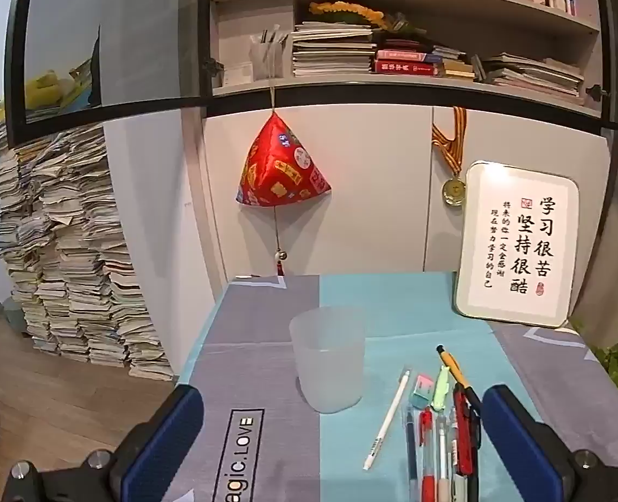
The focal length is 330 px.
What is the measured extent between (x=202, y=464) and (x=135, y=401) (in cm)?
92.3

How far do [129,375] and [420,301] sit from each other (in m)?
1.127

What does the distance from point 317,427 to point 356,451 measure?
51mm

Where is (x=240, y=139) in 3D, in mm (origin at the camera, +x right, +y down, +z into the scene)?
(-161, -258, 728)

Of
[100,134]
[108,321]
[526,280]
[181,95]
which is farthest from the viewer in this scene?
[108,321]

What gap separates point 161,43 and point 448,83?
24.26 inches

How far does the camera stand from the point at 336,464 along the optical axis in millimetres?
268

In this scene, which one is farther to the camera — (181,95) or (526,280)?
(181,95)

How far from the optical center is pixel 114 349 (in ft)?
3.626

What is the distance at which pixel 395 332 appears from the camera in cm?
44.5

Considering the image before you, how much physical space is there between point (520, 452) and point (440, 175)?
73.0 cm

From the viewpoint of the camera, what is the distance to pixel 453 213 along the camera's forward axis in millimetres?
747

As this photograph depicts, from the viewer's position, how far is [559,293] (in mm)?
401

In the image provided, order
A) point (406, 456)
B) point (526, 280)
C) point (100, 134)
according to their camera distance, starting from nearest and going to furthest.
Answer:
point (406, 456), point (526, 280), point (100, 134)

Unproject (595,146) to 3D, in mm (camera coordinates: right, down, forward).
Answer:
(738, -314, 607)

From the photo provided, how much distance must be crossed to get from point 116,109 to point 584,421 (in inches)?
29.85

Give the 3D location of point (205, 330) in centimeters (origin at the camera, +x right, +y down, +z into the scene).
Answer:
(-16.0, 11.7, 48.2)

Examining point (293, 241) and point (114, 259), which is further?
point (114, 259)

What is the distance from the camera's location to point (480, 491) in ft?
0.695

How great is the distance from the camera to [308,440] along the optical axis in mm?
298

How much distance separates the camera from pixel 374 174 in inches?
28.81

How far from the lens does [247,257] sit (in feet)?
2.799

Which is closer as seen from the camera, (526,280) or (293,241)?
(526,280)
